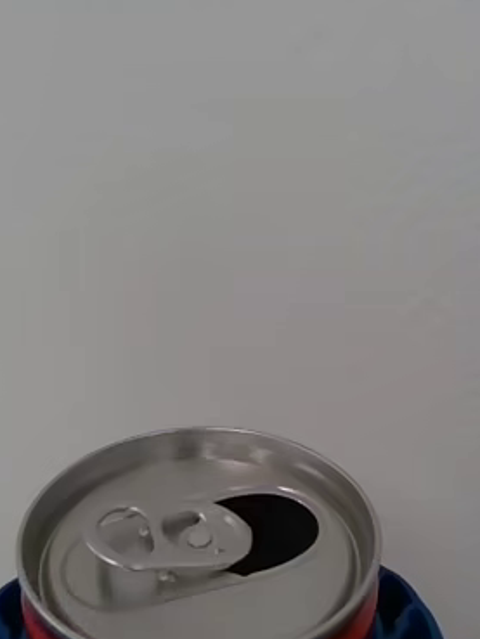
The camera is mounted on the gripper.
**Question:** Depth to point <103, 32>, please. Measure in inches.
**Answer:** around 7.7 in

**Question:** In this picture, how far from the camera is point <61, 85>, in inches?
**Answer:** around 8.2 in

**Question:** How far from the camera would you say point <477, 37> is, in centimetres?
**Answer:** around 17.0 cm

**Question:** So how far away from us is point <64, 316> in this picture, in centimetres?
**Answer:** around 24.3 cm

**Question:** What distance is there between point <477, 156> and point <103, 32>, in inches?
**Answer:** around 4.3 in

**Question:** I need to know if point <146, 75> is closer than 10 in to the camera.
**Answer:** yes

